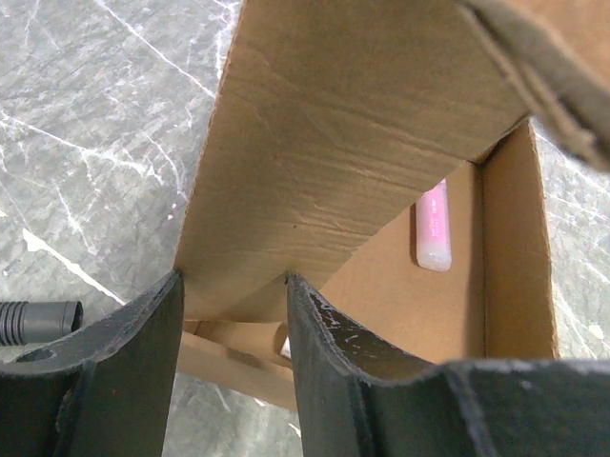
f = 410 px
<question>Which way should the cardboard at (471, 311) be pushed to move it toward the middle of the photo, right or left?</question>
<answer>left</answer>
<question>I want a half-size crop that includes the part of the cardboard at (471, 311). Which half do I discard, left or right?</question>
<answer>left</answer>
